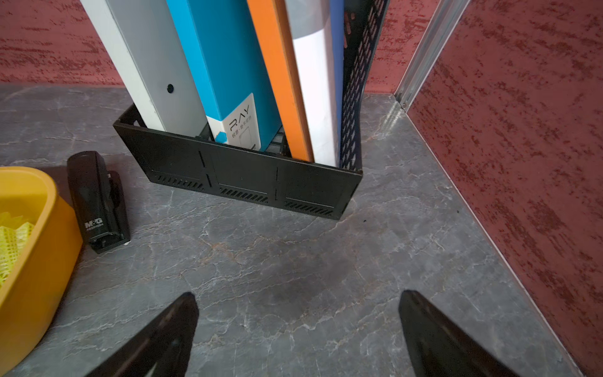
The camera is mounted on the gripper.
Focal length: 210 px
Input: How far in the gripper's pointing direction does the black stapler at (95, 185) lie beyond the fingertips?
1) 261 mm 2) 129 mm
Output: 2
Input: Is the separation between the orange storage box at (53, 257) and the tool tip below 100 mm?
1) Yes 2) No
Output: 2
Input: Is the black stapler at (95, 185) right of the gripper or left of it?
1) right 2) left
Output: 2
